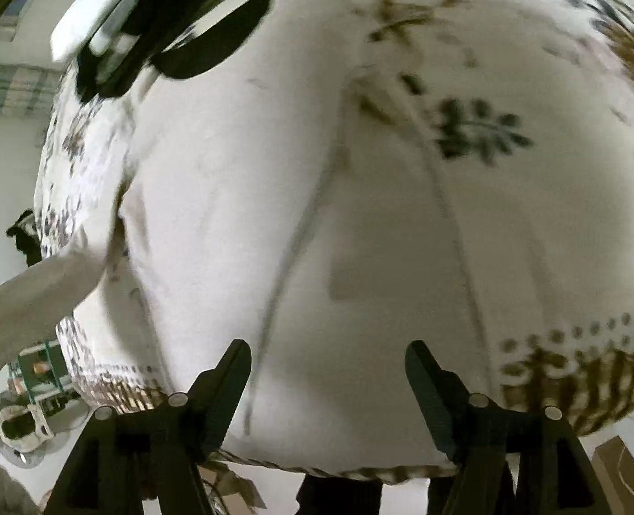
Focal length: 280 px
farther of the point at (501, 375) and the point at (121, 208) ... The point at (121, 208).
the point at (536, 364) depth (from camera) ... 17.7 centimeters.
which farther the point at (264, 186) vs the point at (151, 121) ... The point at (151, 121).
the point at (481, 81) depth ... 18.4 centimeters.
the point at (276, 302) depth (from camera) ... 26.8 centimeters.
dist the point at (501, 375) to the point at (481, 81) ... 27.0 centimeters.
